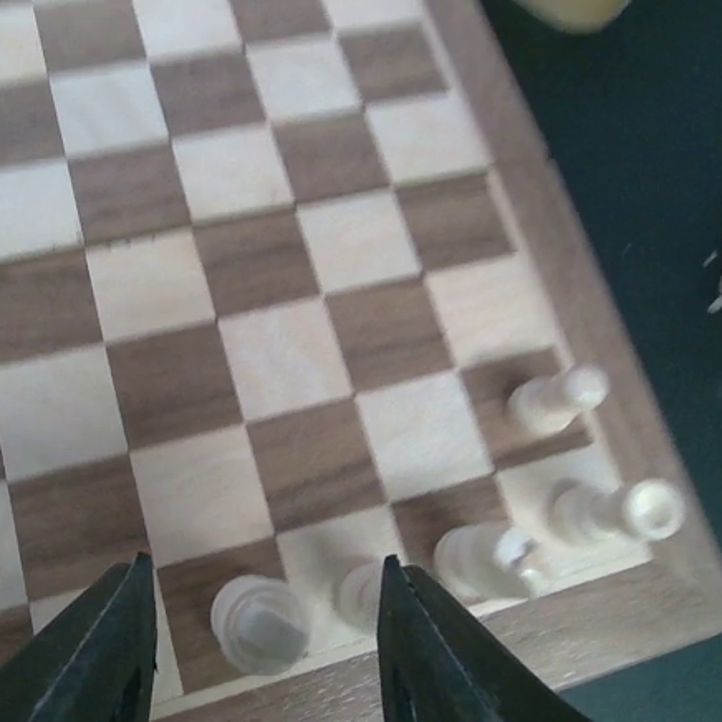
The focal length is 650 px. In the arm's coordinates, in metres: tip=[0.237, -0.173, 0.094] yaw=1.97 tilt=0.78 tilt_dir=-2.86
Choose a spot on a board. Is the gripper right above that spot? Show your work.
Board: pixel (231, 222)
Where the gripper would land: (241, 596)
Offset right in the image ~ -0.005 m
Offset up in the image ~ 0.102 m
Image right, in the arm's axes = (cos(yaw), sin(yaw)) = (cos(1.97), sin(1.97)) = (-0.389, 0.921)
Image up, in the arm's axes = (-sin(yaw), cos(yaw)) = (-0.921, -0.389)
Move = offset right * image right + offset up * image up = -0.005 * (-0.389, 0.921) + 0.102 * (-0.921, -0.389) = (-0.092, -0.044) m
Target = tip + move = (0.237, -0.173) + (-0.092, -0.044) = (0.145, -0.217) m
Length of the move = sqrt((-0.092)**2 + (-0.044)**2) = 0.102 m
Lined up (within 0.02 m)? 0.102 >= 0.02, so no
